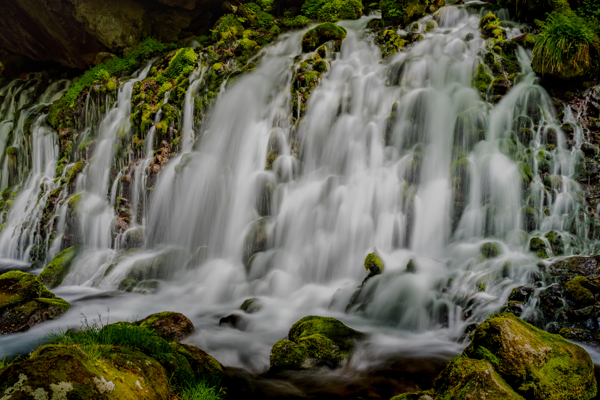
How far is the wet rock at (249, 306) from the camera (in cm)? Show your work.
Edge pixels: (240, 306), (261, 306)
Actual span ~ 34.7 cm
Span in pixels = 261 - 240 = 21 px
Focal length ~ 420 px
Distance from the camera = focal length * actual span / span in pixels = 420 * 34.7 / 21 = 694.0 cm
